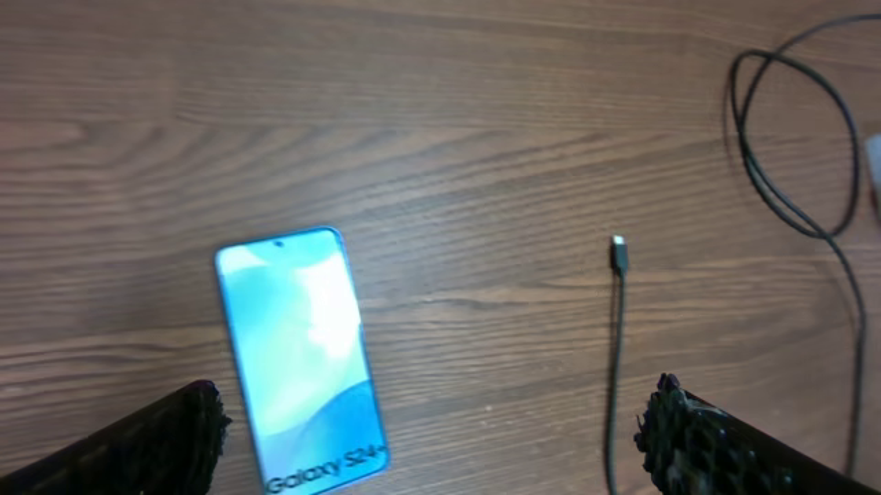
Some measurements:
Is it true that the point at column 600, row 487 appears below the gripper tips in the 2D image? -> Yes.
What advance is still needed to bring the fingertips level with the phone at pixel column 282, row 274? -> Depth-wise, along the approach, the phone at pixel column 282, row 274 lies in front of the fingers by 6.8 inches.
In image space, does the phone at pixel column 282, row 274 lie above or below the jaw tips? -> The phone at pixel column 282, row 274 appears above the jaw tips in the image.
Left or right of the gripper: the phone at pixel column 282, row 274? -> Horizontally, the phone at pixel column 282, row 274 is offset from the gripper to the left.
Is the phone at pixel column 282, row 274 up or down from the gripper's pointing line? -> For pointing at the phone at pixel column 282, row 274, the required vertical shift in gripper coordinates is down.
